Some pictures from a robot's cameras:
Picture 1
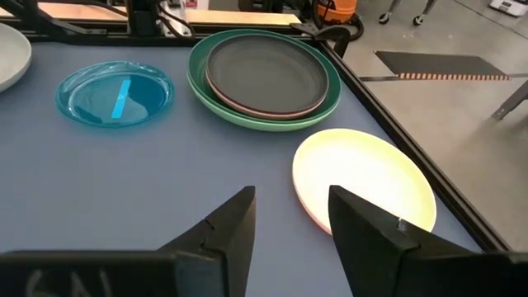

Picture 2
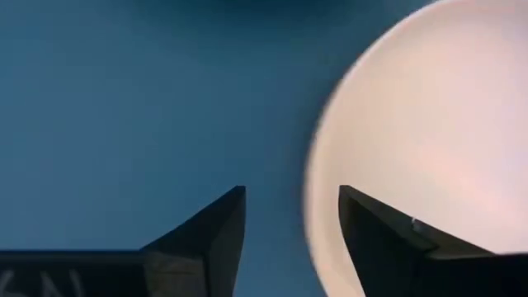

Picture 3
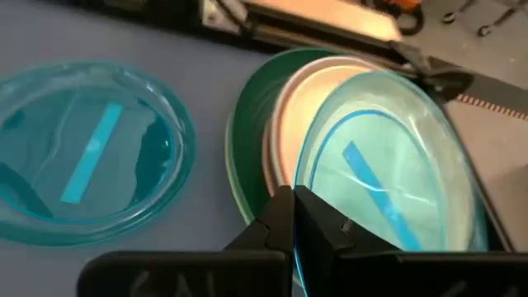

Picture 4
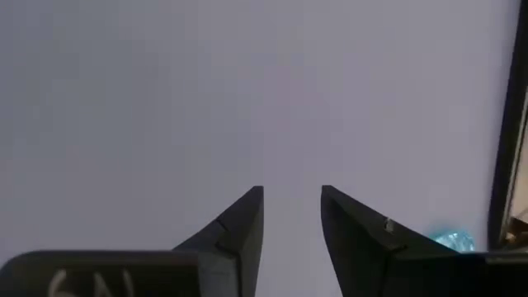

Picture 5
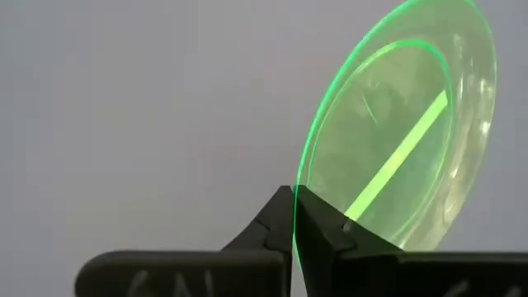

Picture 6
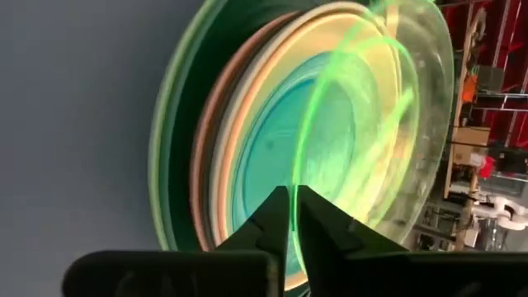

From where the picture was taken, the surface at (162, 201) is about 12.1cm away.
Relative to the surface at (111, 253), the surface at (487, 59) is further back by 297.1cm.
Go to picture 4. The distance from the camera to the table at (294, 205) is 23.1cm.
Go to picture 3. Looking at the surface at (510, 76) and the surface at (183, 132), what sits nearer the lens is the surface at (183, 132).
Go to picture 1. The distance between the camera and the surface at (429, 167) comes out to 38.2cm.
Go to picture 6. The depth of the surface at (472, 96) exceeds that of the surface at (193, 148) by 231.2cm.
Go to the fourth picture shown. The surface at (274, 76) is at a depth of 18.8cm.
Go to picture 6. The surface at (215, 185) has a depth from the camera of 12.5cm.
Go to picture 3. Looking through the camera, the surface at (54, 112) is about 21.2cm away.
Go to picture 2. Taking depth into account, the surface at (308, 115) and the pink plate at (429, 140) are 6.4cm apart.
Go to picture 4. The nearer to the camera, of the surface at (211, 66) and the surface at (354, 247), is the surface at (354, 247).
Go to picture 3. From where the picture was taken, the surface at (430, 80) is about 40.6cm away.
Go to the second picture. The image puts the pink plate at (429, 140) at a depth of 13.7cm.
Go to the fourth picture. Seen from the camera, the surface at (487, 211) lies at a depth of 38.6cm.
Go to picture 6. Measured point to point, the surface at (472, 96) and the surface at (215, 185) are 305.4cm apart.
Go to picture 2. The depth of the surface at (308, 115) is 13.1cm.
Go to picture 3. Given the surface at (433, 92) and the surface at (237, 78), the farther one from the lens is the surface at (433, 92).
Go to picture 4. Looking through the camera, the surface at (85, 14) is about 13.5cm away.
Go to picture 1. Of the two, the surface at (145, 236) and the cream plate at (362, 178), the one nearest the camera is the surface at (145, 236).
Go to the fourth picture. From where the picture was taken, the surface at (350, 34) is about 20.2cm away.
